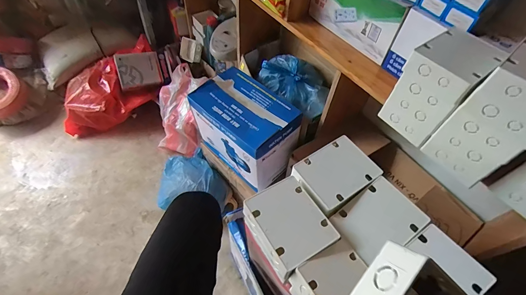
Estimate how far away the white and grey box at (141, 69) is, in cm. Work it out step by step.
Edges: (117, 73), (160, 65)
True size ≈ 20.7 cm
Apparent size = sqrt((160 - 117)^2 + (73 - 65)^2) = 44 px
Focal length ≈ 280 px
Distance from the camera = focal length * true size / apparent size = 280 * 20.7 / 44 = 131.7 cm
